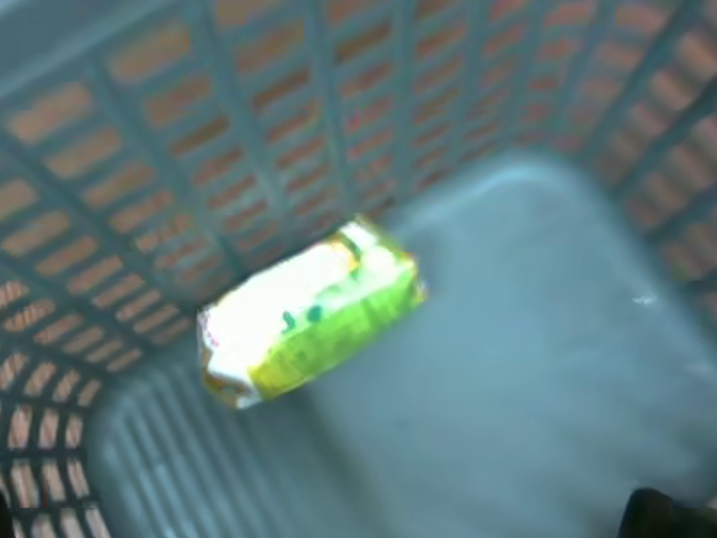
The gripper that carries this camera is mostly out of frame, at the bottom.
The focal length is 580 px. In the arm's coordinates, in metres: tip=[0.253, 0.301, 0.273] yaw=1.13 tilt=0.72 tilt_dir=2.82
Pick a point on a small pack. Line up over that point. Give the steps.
Small pack: pixel (307, 315)
Spot straight below the gripper: (350, 484)
Gap right in the image ≈ -0.020 m
Gap up in the image ≈ 0.088 m
Image right, in the arm's axes = (cos(yaw), sin(yaw)) = (cos(1.13), sin(1.13)) = (0.427, 0.904)
Image up, in the arm's axes = (-sin(yaw), cos(yaw)) = (-0.904, 0.427)
Move = gap right × image right + gap up × image up = -0.020 × (0.427, 0.904) + 0.088 × (-0.904, 0.427) = (-0.088, 0.019) m
Target = tip + move = (0.253, 0.301) + (-0.088, 0.019) = (0.165, 0.320) m
Distance to move = √((-0.088)² + 0.019²) = 0.090 m
Lined up to begin with (within 0.02 m)? 0.090 ≥ 0.02, so no
